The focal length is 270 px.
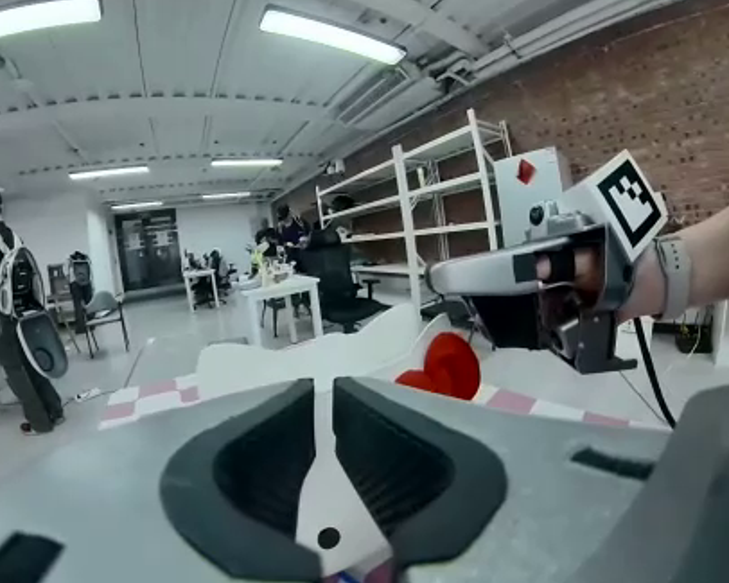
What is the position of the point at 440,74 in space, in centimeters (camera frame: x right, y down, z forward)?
(91.5, -228.4, 235.7)

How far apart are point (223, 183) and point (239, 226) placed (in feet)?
3.108

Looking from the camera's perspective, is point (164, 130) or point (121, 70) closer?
point (121, 70)

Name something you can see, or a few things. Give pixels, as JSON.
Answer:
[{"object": "bow", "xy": [446, 368]}]

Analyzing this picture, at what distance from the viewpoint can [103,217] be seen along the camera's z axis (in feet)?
12.827

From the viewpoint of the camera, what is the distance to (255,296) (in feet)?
6.027

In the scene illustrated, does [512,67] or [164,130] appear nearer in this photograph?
[512,67]

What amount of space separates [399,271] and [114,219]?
18.578ft

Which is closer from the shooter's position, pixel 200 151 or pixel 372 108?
pixel 372 108

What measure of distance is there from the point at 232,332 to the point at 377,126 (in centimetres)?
363.7

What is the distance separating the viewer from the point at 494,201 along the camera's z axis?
8.812 feet

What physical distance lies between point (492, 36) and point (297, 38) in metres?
2.105

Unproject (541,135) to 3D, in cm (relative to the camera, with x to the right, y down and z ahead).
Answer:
(183.0, -146.8, 225.2)

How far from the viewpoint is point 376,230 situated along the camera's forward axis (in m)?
4.516

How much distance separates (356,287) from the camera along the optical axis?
2926 mm

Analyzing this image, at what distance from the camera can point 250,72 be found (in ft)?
7.059

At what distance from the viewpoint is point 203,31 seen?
137.3 centimetres

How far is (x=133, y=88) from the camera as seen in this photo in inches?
68.18
